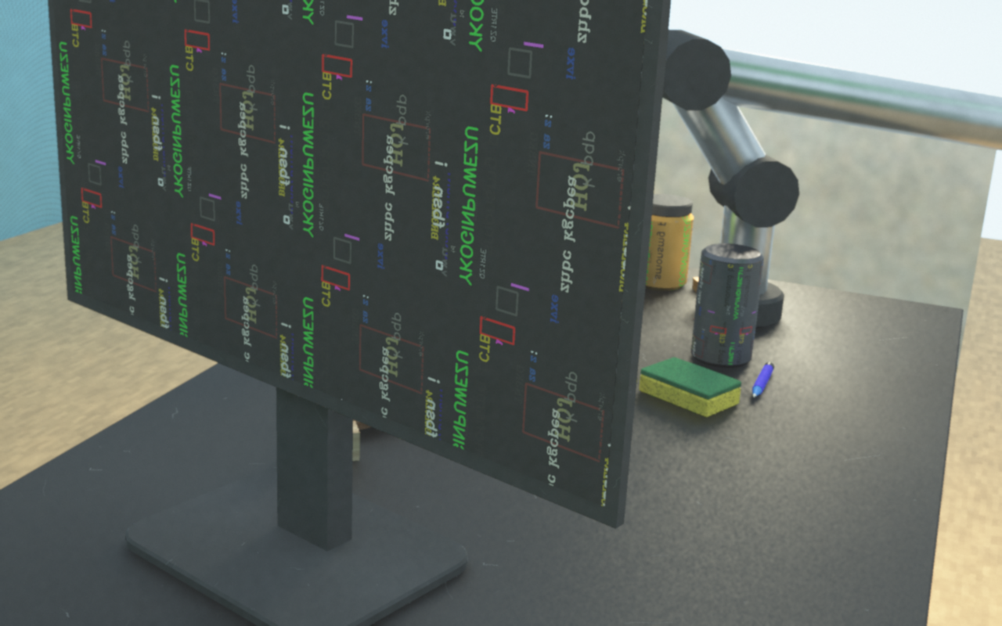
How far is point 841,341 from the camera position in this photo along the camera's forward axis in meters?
1.455

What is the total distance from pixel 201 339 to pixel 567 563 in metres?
0.323

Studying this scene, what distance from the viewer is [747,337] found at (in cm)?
134.9

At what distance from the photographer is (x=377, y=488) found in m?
1.053

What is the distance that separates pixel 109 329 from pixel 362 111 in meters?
3.398

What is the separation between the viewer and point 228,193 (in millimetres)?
896

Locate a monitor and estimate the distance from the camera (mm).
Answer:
(369, 256), 818 mm

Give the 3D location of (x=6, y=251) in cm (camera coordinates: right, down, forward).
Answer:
(-183.8, -22.9, 471.1)

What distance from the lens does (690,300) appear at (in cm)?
157.0

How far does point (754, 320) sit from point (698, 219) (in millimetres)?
600

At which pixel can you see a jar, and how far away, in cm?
(669, 242), 157.6 cm

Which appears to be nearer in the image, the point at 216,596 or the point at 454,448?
the point at 454,448

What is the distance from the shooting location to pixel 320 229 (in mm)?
843

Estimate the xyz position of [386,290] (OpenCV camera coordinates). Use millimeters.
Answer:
(-74, -14, 815)

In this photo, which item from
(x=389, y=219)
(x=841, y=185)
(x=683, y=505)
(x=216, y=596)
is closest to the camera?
(x=389, y=219)

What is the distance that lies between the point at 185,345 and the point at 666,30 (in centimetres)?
49.1

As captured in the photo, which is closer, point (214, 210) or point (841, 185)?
point (214, 210)

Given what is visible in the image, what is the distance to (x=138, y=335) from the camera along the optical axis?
395.4cm

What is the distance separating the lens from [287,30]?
820 millimetres
